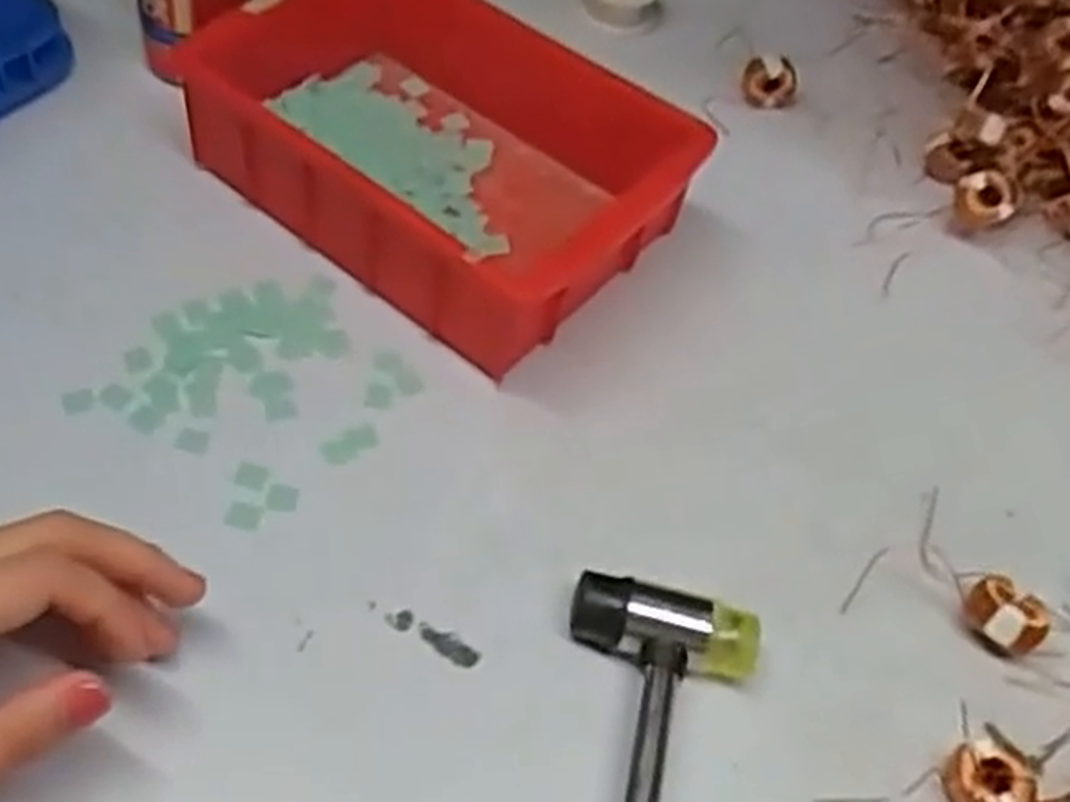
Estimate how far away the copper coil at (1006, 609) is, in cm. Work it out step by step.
Edges: (966, 589), (1043, 641)
Physical size ≈ 3.2 cm
Size in the image = √((1043 − 966)² + (641 − 589)²) = 93 px
Focal length ≈ 1160 px
Depth = focal length × physical size ÷ size in the image = 1160 × 3.2 ÷ 93 = 39.9 cm
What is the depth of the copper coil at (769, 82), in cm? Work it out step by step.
Edges: (740, 82), (798, 82)
Physical size ≈ 2.9 cm
Size in the image = 798 − 740 = 58 px
Depth = focal length × physical size ÷ size in the image = 1160 × 2.9 ÷ 58 = 58.0 cm
